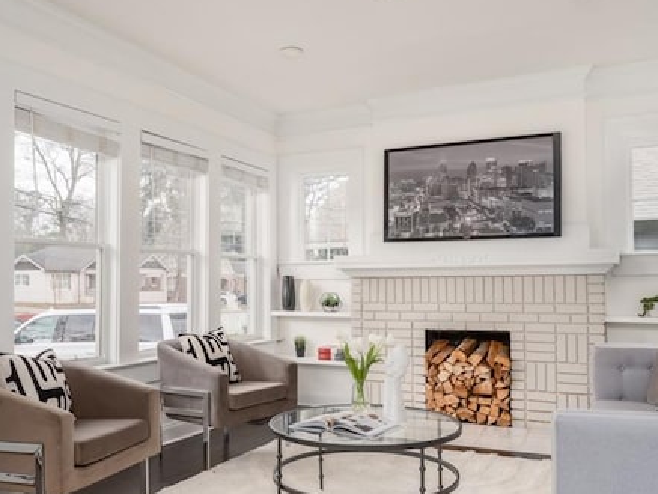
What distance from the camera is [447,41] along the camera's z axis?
415 cm

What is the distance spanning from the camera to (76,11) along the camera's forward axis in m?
3.59

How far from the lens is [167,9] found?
11.8ft

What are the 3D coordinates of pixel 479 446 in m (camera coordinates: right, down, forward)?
(0.98, 1.31, 4.10)

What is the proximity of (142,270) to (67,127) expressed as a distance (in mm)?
1128

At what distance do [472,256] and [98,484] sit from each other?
3.09 m

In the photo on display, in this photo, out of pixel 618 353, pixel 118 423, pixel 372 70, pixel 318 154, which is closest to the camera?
pixel 118 423

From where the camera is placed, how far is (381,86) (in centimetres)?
505

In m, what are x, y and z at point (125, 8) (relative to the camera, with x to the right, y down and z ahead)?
(-1.15, -1.35, 3.56)

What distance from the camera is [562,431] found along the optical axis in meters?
1.79

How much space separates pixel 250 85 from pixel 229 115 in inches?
14.2

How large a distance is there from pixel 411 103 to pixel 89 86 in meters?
2.60

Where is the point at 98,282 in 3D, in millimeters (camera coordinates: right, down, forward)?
(-1485, 228, 3956)

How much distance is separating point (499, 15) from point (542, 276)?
1.96m

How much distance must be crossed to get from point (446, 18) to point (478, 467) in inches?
103

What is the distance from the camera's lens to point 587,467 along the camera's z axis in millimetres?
1760

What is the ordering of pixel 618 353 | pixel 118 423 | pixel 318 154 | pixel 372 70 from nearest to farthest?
1. pixel 118 423
2. pixel 618 353
3. pixel 372 70
4. pixel 318 154

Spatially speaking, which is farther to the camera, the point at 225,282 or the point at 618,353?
the point at 225,282

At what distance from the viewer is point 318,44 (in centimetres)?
416

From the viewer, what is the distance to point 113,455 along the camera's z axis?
271 centimetres

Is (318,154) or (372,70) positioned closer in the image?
(372,70)

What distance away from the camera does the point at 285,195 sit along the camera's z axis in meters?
5.92
